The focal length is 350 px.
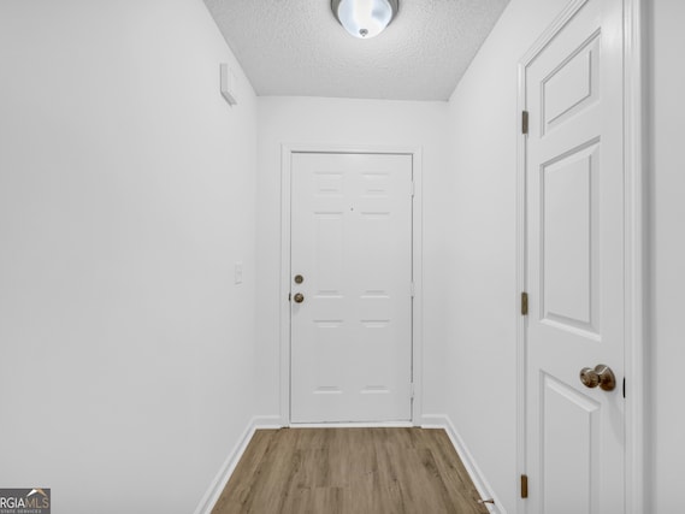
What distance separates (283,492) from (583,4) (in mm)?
2431

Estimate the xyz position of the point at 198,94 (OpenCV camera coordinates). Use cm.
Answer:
(-66, -74, 164)

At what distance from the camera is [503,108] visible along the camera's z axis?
5.43ft

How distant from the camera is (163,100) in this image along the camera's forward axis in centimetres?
133

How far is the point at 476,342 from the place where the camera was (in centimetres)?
200

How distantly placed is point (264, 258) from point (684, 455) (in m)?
2.36

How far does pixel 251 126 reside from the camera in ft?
8.13

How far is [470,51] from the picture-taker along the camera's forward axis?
203 centimetres

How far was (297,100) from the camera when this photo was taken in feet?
8.64

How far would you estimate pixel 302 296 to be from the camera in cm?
262

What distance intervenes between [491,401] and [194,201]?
175 centimetres

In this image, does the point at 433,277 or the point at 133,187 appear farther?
the point at 433,277

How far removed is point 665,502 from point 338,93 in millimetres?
2625

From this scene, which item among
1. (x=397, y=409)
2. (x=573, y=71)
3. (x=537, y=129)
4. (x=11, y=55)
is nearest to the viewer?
(x=11, y=55)

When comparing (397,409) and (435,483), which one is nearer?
(435,483)

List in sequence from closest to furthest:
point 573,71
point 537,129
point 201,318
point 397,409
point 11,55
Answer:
point 11,55, point 573,71, point 537,129, point 201,318, point 397,409

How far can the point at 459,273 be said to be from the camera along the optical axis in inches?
91.4

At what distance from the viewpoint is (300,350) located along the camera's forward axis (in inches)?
104

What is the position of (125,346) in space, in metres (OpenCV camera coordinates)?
(-0.67, 0.28, 1.12)

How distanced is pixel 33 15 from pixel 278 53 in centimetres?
149

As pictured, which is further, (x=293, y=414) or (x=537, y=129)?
(x=293, y=414)

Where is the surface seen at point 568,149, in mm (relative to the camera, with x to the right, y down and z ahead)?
(753, -356, 1130)

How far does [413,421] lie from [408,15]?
2.58 m
